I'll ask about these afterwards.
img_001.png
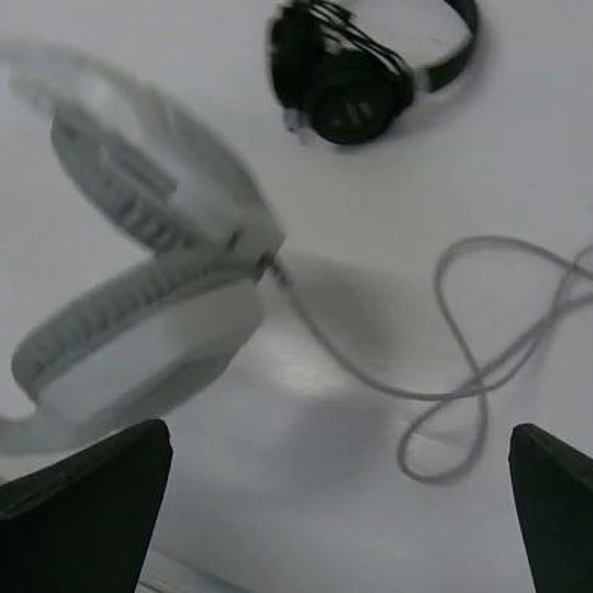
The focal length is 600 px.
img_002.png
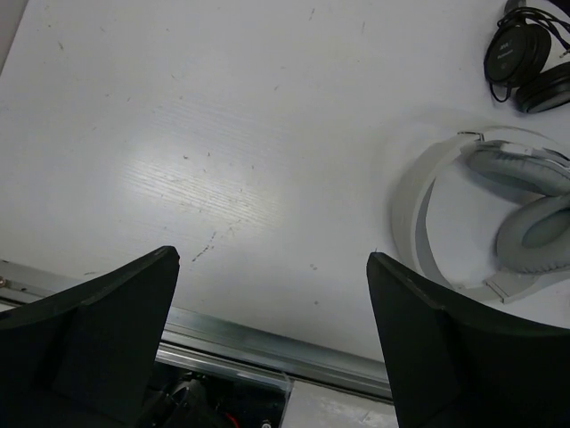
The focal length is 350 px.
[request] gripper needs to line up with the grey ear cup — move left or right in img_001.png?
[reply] left
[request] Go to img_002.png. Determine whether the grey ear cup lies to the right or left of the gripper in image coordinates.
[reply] right
